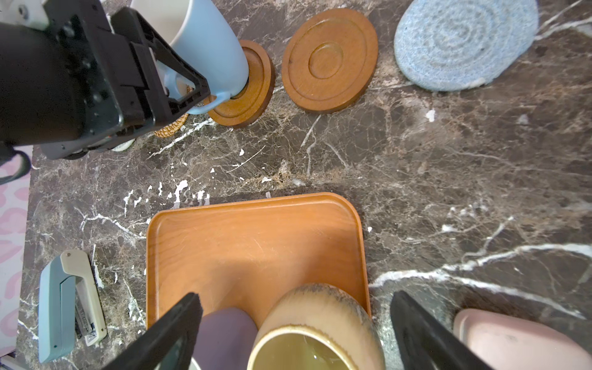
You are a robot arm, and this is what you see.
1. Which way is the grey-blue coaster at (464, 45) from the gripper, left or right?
right
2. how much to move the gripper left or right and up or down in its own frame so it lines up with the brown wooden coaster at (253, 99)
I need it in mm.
49 millimetres left, 59 millimetres up
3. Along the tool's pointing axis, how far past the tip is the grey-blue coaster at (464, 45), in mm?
160 millimetres
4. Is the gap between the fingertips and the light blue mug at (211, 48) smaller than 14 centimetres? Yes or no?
no
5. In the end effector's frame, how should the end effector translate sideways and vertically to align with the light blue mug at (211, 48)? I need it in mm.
77 millimetres left, 108 millimetres up
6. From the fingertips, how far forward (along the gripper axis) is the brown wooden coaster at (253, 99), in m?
0.221 metres
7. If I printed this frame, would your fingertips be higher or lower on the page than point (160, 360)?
higher
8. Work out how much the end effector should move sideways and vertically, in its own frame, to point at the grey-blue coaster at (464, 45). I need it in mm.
158 millimetres right, 109 millimetres up
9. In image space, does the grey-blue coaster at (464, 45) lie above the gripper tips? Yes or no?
yes
